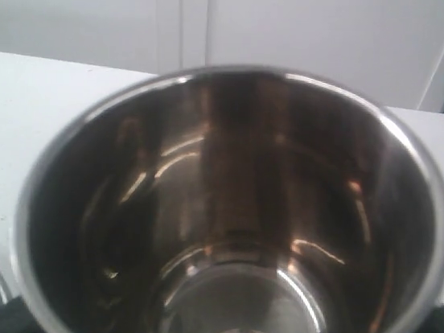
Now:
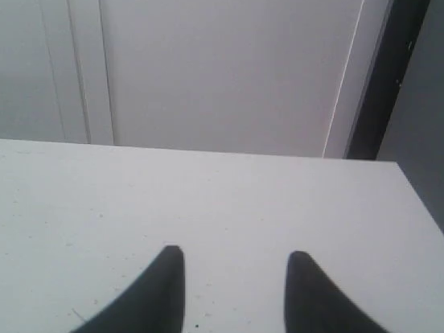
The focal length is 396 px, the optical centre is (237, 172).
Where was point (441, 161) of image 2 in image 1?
out of view
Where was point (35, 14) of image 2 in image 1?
out of view
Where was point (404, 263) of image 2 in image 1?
out of view
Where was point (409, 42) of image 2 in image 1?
out of view
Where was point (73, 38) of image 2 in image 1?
out of view
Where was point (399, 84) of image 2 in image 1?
out of view
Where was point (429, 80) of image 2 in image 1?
out of view
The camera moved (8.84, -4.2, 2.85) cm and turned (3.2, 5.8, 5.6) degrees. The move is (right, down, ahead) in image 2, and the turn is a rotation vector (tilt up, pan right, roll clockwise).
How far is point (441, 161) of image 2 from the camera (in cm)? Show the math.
In image 1: out of view, so can't triangulate
Estimated depth ≈ 67.4 cm
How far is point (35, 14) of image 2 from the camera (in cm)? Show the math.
In image 1: out of view, so can't triangulate
Estimated depth ≈ 82.5 cm
